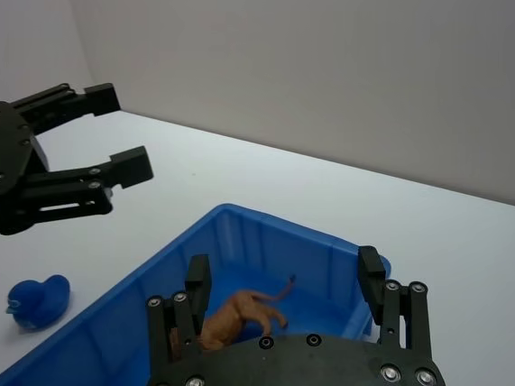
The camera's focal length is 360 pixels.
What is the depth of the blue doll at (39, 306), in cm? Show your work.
Actual span ≈ 4.7 cm
Edges: (35, 280), (43, 328)
Span in the image = √((43 − 35)² + (328 − 280)²) = 49 px
Depth = focal length × actual span ÷ span in the image = 360 × 4.7 ÷ 49 = 34.5 cm
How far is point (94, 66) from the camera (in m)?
0.813
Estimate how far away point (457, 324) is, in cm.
31.1
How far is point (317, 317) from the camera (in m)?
0.323
